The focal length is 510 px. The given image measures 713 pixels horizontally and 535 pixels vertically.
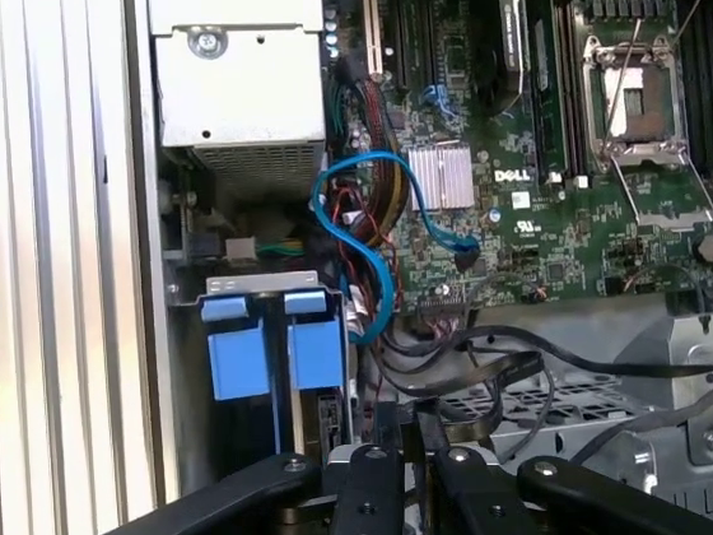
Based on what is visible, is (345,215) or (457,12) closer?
(345,215)

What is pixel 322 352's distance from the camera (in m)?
0.204

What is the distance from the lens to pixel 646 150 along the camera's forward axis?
0.365 m

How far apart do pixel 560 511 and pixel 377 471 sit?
1.53 inches

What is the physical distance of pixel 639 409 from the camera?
29.4 cm

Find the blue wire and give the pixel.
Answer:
(381, 273)

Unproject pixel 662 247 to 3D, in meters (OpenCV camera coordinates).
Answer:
(0.231, -0.015, 0.374)

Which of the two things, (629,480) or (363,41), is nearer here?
(629,480)

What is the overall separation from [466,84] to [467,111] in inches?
0.76

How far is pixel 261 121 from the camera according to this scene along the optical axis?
0.194m

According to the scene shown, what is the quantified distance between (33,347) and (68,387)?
0.035 m

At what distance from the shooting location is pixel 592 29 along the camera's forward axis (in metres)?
0.370

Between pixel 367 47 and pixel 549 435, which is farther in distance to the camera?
pixel 367 47

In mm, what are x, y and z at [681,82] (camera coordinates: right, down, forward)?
(249, -142, 378)

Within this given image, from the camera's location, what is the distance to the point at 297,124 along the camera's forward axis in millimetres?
196

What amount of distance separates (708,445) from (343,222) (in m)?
0.249

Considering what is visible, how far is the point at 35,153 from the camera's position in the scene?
0.338 m

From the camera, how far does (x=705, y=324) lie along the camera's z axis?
287mm
